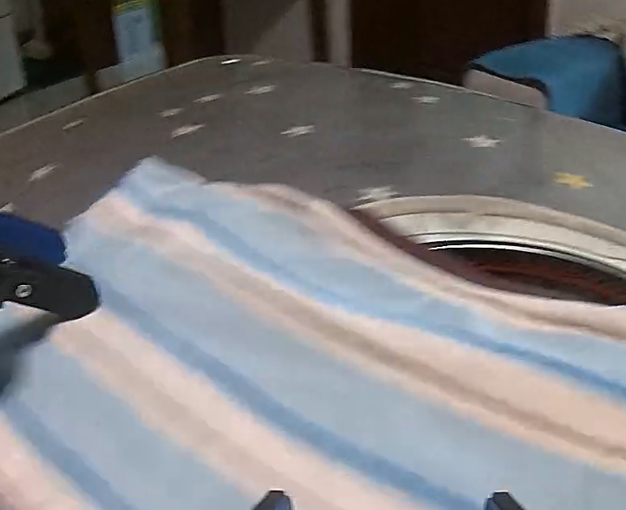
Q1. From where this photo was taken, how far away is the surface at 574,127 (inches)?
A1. 18.4 in

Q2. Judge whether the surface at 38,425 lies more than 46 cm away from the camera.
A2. no

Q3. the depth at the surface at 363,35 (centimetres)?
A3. 242.7 cm

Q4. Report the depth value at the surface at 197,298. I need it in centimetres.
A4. 26.5 cm

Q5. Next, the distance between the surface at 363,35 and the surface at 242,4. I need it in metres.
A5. 0.699 m

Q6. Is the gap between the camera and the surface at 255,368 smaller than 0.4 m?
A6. yes

